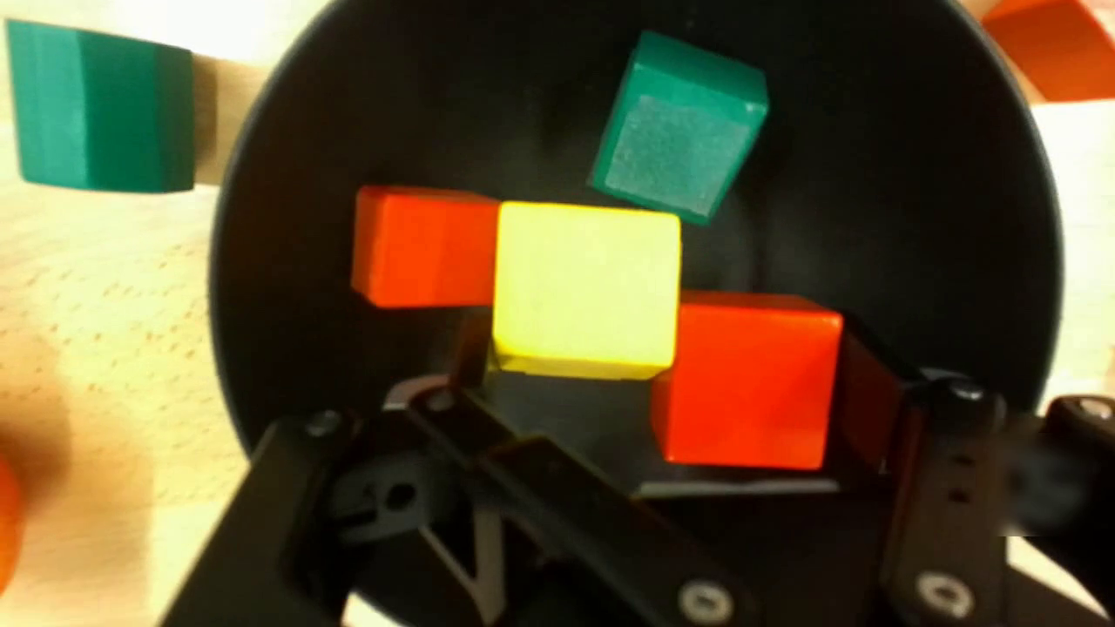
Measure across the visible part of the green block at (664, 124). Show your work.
Actual size ~ 3.3 cm
Edges: (613, 106), (747, 154)
Size in the image = sqrt((747 - 613)**2 + (154 - 106)**2) = 142 px
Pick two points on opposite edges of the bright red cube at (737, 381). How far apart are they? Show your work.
Actual size ~ 3.8 cm
Edges: (669, 372), (832, 395)
Size in the image = sqrt((832 - 669)**2 + (395 - 372)**2) = 165 px
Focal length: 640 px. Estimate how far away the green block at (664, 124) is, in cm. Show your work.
Distance = focal length * actual size / size in the image = 640 * 3.3 / 142 = 14.9 cm
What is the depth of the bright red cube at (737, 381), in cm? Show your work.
Distance = focal length * actual size / size in the image = 640 * 3.8 / 165 = 14.7 cm
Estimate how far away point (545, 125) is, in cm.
18.2
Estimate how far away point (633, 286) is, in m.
0.140
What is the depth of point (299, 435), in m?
0.104
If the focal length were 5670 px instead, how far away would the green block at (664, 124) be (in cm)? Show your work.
Distance = focal length * actual size / size in the image = 5670 * 3.3 / 142 = 131.8 cm
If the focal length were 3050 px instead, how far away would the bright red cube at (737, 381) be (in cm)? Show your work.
Distance = focal length * actual size / size in the image = 3050 * 3.8 / 165 = 70.2 cm
